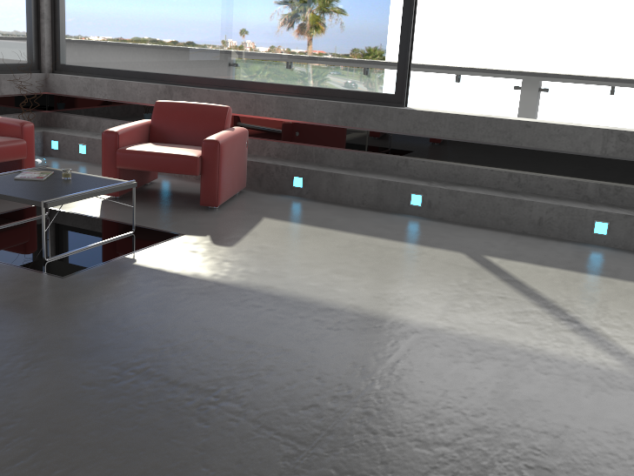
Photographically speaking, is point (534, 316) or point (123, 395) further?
point (534, 316)

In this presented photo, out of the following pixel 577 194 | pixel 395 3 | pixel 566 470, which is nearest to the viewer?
pixel 566 470

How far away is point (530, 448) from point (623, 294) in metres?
2.56

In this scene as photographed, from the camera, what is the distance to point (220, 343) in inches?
164

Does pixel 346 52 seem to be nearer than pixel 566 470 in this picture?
No

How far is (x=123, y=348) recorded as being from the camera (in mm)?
3997

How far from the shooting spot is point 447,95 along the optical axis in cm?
998

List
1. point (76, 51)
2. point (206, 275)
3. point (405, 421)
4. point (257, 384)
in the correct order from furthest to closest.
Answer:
point (76, 51)
point (206, 275)
point (257, 384)
point (405, 421)

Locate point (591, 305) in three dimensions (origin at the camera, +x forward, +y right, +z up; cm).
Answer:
(523, 182, -45)

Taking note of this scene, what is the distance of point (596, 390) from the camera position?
3951mm

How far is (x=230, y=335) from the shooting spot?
428 cm

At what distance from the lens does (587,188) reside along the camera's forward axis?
7.16 meters

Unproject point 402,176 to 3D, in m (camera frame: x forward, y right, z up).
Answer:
(7.81, 0.85, 0.62)

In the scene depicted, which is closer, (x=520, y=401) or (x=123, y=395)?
(x=123, y=395)

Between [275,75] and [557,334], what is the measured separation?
4.83 metres

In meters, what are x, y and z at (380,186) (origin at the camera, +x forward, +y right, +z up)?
(7.58, 0.62, 0.50)

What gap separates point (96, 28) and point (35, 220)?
384cm

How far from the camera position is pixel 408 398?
3701 millimetres

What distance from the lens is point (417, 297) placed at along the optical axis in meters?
5.14

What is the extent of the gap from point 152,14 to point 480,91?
415 cm

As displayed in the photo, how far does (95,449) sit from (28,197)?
109 inches

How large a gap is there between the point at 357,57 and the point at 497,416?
5.17 meters

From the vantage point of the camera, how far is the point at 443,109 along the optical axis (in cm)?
1004
